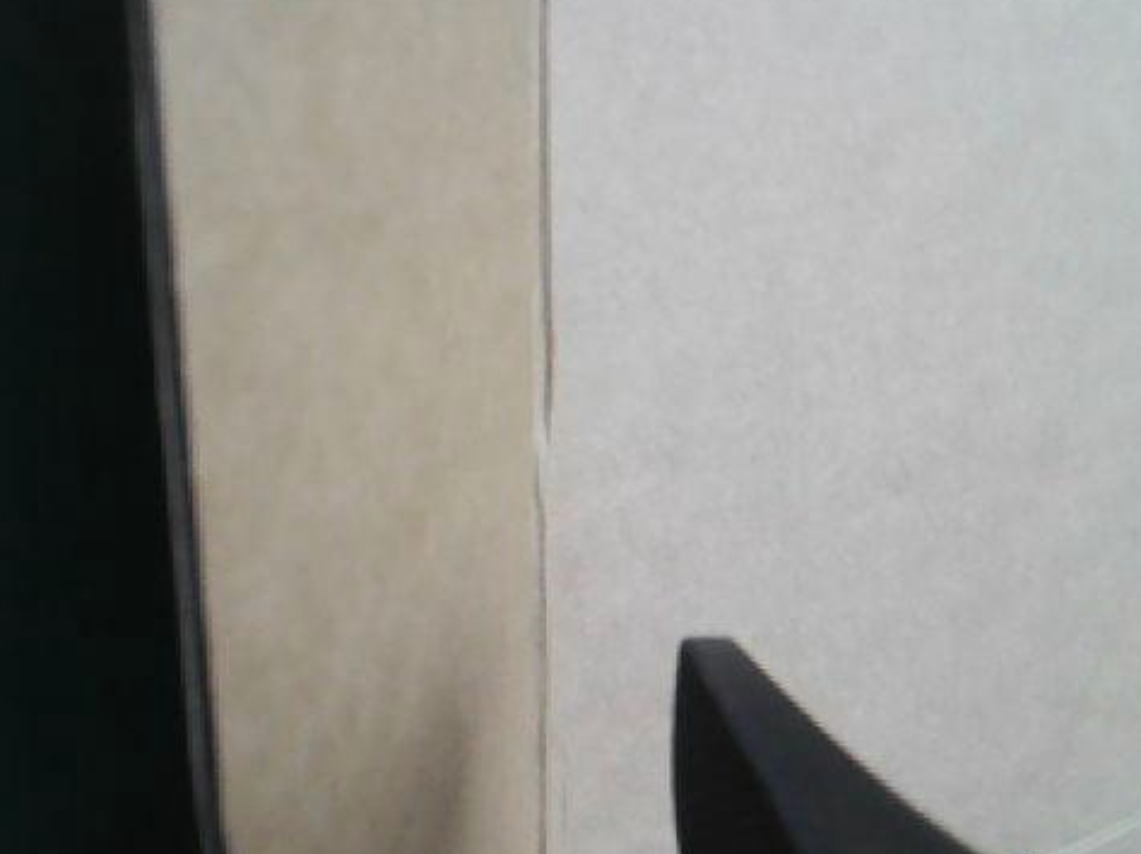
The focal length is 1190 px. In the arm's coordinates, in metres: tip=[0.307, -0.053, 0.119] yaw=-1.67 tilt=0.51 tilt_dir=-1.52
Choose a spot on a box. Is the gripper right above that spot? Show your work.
Box: pixel (887, 270)
Going straight down, the gripper lands at: (328, 573)
Error right in the picture ≈ 0.105 m
Error up in the picture ≈ 0.030 m
Picture right, in the arm's axes = (cos(yaw), sin(yaw)) = (cos(-1.67), sin(-1.67)) = (-0.099, -0.995)
Picture up, in the arm's axes = (-sin(yaw), cos(yaw)) = (0.995, -0.099)
Move = error right * picture right + error up * picture up = 0.105 * (-0.099, -0.995) + 0.030 * (0.995, -0.099) = (0.019, -0.107) m
Goal = tip + move = (0.307, -0.053) + (0.019, -0.107) = (0.326, -0.160) m
Length of the move = sqrt(0.019^2 + (-0.107)^2) = 0.109 m
Lined up (within 0.02 m)? 0.109 >= 0.02, so no
